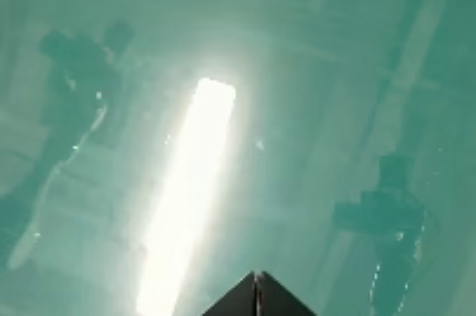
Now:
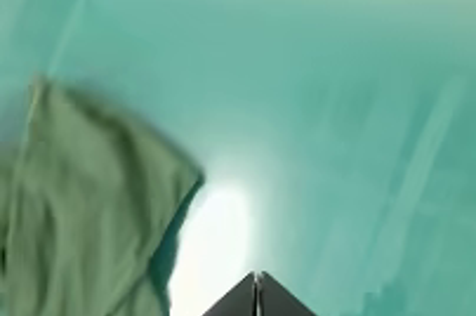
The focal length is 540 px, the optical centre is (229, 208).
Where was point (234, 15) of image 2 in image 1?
out of view
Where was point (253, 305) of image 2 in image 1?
on the gripper
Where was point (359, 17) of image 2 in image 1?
out of view
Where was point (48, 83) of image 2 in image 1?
out of view
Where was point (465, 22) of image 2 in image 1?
out of view
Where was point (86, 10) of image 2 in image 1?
out of view
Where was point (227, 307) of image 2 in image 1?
on the gripper
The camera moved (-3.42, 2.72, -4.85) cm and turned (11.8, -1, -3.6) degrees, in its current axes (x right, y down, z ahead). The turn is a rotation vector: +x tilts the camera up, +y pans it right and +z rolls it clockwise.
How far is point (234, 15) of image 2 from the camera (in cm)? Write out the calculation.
Same point in image 1: out of view, so can't triangulate
Depth by eye ≈ 61.1 cm
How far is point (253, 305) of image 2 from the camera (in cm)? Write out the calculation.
Same point in image 1: it moves with the camera, so can't triangulate
Depth by eye ≈ 14.3 cm
